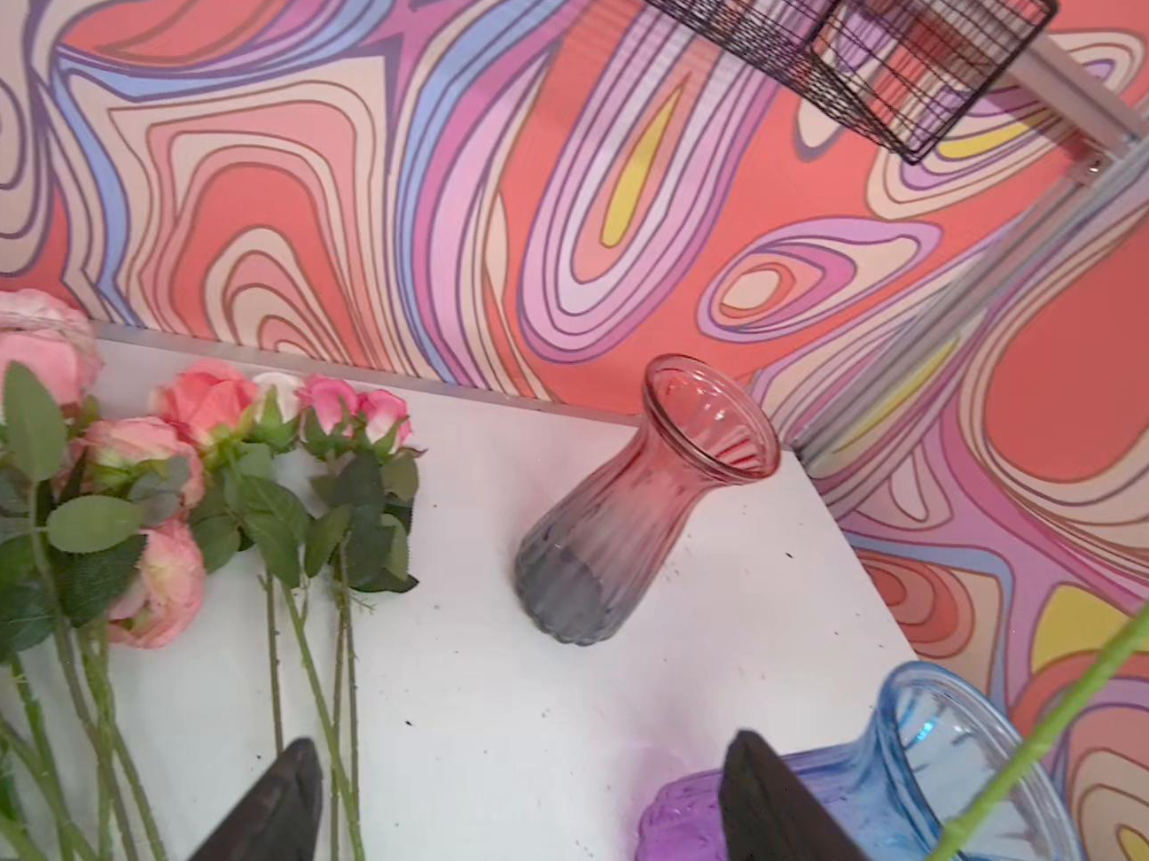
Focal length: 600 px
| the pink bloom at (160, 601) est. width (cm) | 4.0 |
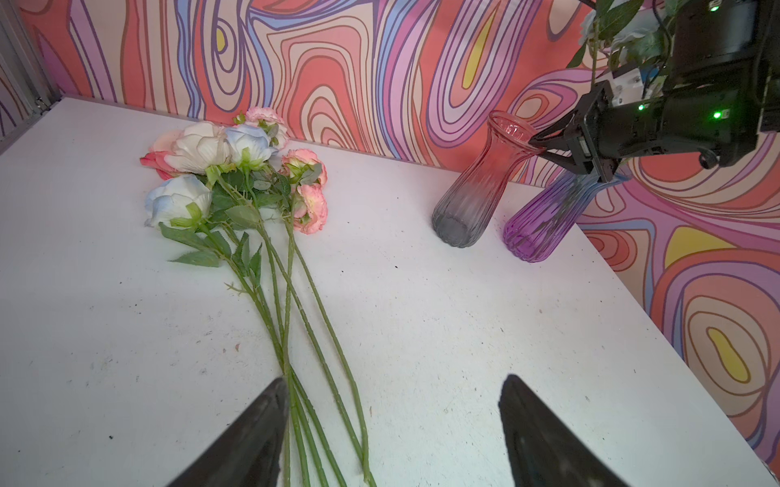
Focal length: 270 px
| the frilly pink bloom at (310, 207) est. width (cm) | 4.9 |
